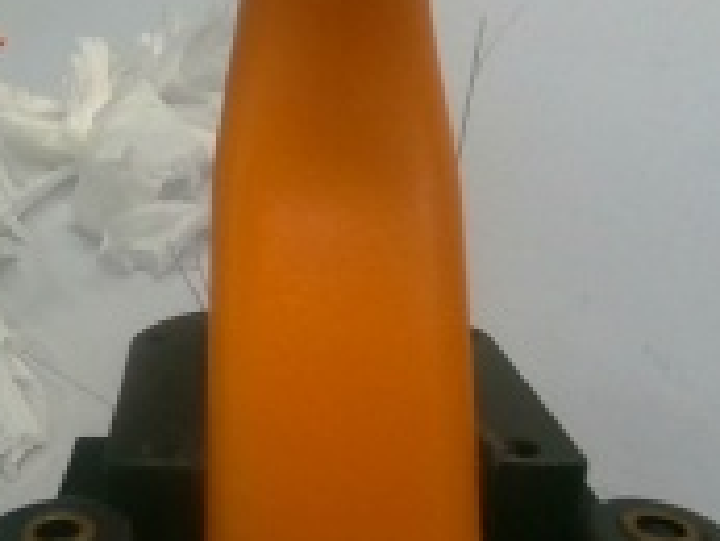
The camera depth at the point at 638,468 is 20.7 cm.
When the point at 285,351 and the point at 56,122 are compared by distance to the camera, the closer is the point at 285,351.
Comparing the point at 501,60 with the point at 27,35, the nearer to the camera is the point at 501,60.
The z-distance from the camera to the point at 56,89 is 36.0 cm.
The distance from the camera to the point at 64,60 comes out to 38.0 cm.
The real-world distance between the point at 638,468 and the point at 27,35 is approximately 32.4 cm.
